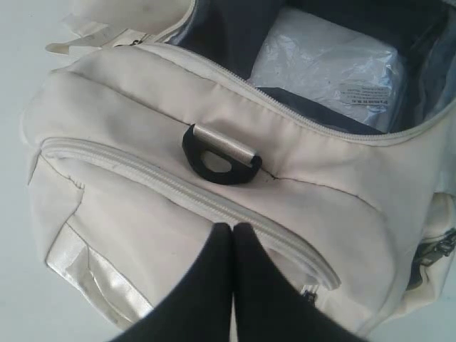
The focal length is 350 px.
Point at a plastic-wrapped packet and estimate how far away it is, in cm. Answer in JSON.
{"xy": [331, 64], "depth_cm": 42.4}
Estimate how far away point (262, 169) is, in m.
0.209
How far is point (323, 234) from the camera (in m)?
0.178
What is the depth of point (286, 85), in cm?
42.1
